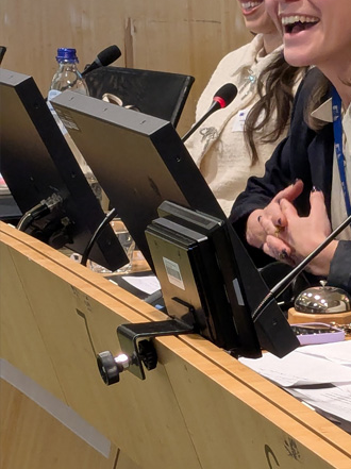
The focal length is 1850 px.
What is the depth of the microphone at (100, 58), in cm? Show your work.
Opposite edges: (82, 74), (118, 47)
True size across the view ~ 6.4 cm
Size in pixels = sqrt((118 - 82)**2 + (74 - 47)**2) = 45 px
Distance = focal length * true size / size in pixels = 1850 * 6.4 / 45 = 263.1 cm
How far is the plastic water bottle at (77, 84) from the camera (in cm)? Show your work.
Opposite edges: (75, 50), (97, 198)
True size across the view ~ 23.4 cm
Size in pixels = sqrt((97 - 75)**2 + (198 - 50)**2) = 150 px
Distance = focal length * true size / size in pixels = 1850 * 23.4 / 150 = 288.6 cm
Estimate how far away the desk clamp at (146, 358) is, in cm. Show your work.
Opposite edges: (106, 385), (175, 318)
True size across the view ~ 9.4 cm
Size in pixels = sqrt((175 - 106)**2 + (385 - 318)**2) = 96 px
Distance = focal length * true size / size in pixels = 1850 * 9.4 / 96 = 181.1 cm
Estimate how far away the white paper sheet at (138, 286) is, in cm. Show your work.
Opposite edges: (111, 280), (157, 281)
True size across the view ~ 5.5 cm
Size in pixels = sqrt((157 - 111)**2 + (281 - 280)**2) = 46 px
Distance = focal length * true size / size in pixels = 1850 * 5.5 / 46 = 221.2 cm
